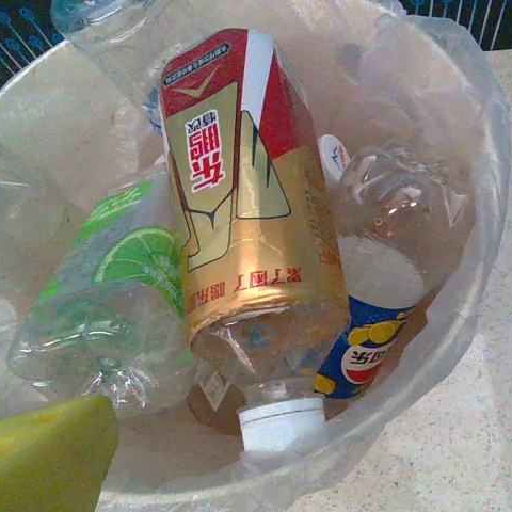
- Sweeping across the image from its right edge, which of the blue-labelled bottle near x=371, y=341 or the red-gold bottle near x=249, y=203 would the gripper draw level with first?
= the blue-labelled bottle
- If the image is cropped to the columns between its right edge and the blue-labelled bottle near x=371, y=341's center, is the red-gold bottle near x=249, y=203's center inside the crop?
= no
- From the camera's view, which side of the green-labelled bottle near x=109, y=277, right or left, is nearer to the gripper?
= right
